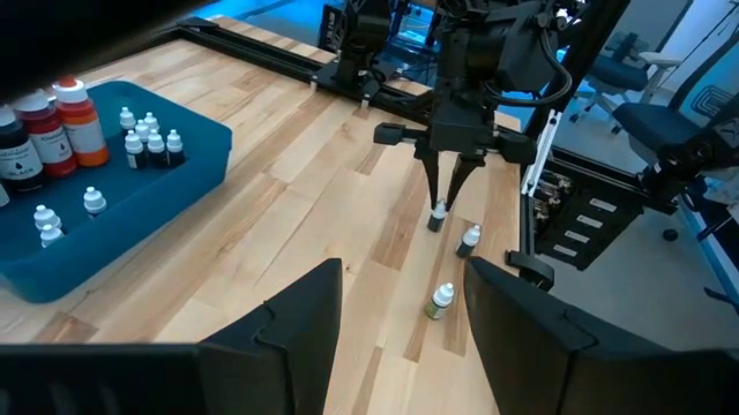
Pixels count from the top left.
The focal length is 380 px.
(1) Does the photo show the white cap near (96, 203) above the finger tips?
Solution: yes
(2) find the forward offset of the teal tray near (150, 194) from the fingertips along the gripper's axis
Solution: 0.251 m
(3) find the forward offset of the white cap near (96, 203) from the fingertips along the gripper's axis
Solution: 0.245 m
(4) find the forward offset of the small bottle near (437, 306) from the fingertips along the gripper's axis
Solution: 0.227 m
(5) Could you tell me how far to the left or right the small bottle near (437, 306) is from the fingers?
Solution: 0.055 m right
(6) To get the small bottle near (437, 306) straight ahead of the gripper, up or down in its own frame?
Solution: down
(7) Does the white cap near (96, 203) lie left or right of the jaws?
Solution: left
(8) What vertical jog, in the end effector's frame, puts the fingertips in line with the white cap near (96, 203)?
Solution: 0.061 m down
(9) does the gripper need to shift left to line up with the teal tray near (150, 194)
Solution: yes
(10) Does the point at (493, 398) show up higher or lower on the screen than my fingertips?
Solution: lower
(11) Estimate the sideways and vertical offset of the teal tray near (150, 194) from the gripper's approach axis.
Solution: 0.228 m left; 0.054 m down
